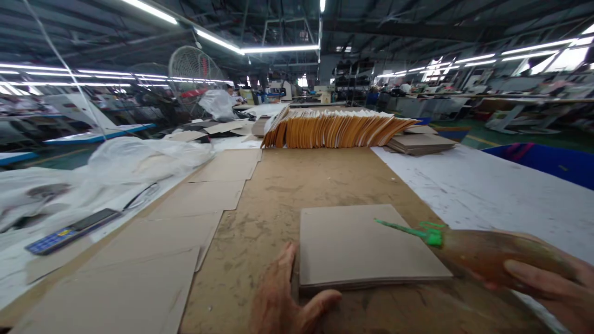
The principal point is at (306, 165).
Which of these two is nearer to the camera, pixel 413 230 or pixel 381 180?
pixel 413 230

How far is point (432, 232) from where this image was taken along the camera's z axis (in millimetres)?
185

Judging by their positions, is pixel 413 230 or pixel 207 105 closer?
pixel 413 230

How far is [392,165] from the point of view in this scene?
570 millimetres

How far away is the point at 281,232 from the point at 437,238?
26.8 centimetres

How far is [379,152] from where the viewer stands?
0.678 m

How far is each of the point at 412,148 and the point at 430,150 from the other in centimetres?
9.7

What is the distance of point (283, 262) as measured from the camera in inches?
8.50

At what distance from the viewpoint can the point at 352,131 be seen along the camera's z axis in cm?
67.3

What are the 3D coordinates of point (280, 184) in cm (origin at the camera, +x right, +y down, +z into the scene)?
(-8.4, 8.3, 47.3)

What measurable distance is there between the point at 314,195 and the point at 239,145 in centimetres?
66.0

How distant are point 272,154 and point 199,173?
30.8 cm

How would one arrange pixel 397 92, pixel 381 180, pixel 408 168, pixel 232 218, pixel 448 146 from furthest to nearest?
pixel 397 92
pixel 448 146
pixel 408 168
pixel 381 180
pixel 232 218

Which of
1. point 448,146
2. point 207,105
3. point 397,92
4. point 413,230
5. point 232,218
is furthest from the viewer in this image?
point 397,92

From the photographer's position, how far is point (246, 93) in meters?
2.948

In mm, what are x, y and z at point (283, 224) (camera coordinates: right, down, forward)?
(-53, 182, 336)

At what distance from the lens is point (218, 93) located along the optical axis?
1.131m

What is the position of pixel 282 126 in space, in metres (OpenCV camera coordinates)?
(-0.106, -0.238, 0.666)

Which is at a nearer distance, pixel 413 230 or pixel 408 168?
pixel 413 230

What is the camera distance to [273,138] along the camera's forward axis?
0.725m

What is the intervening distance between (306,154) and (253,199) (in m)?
0.372

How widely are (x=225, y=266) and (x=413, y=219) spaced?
0.410 meters

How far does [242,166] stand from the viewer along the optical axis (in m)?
0.593
